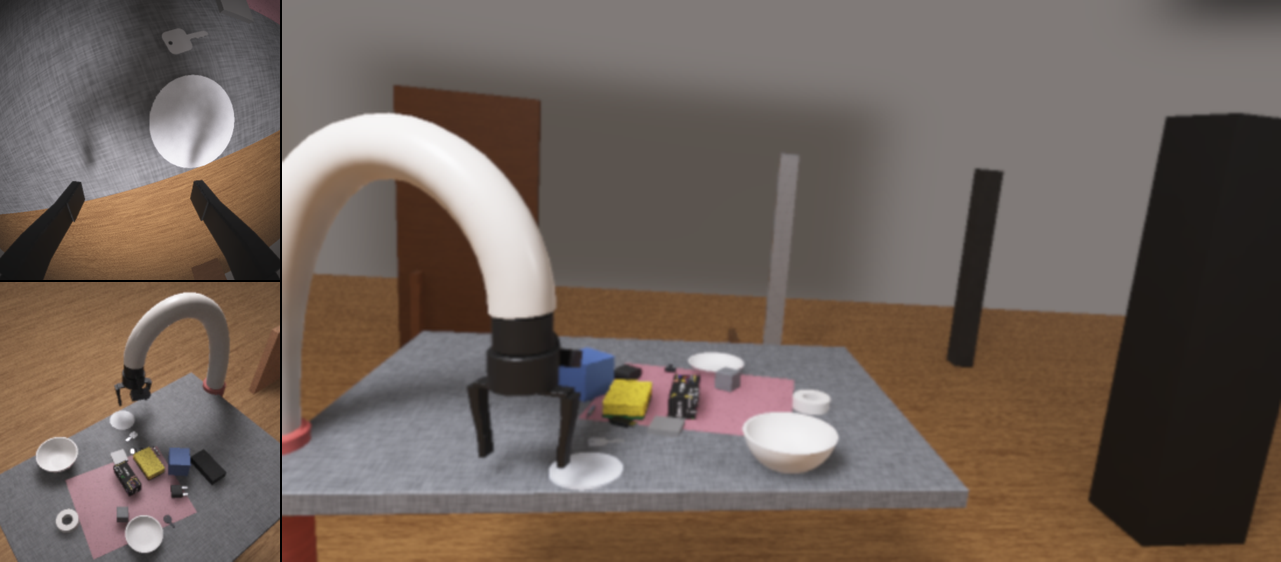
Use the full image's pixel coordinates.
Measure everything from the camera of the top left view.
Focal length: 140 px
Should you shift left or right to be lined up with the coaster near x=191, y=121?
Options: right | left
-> right
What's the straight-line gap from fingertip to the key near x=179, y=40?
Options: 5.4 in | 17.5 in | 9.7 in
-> 5.4 in
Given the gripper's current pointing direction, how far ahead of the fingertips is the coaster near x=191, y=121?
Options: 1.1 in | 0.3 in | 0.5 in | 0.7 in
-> 1.1 in
